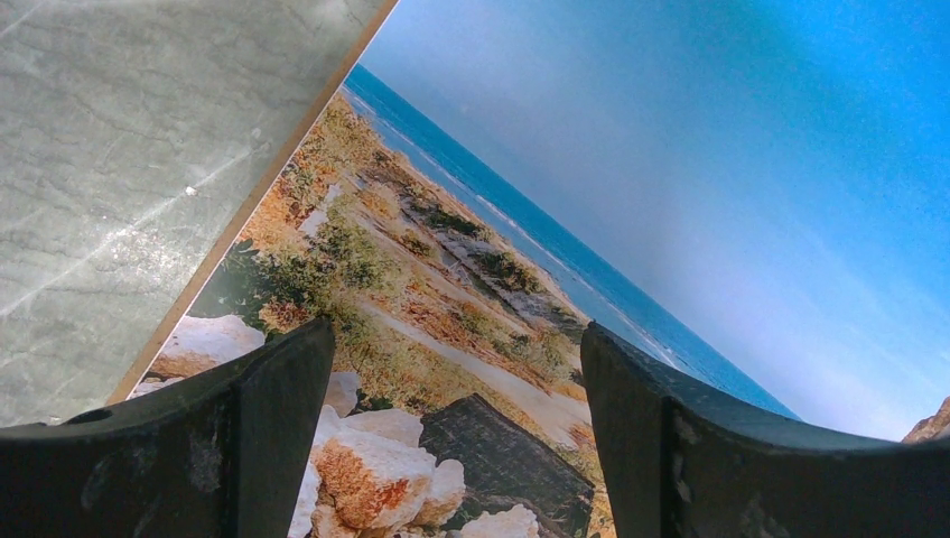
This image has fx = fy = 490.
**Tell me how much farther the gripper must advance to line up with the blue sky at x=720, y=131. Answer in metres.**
About 0.060 m along the axis.

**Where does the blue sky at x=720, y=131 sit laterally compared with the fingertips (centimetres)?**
Something like 9.0 cm right.

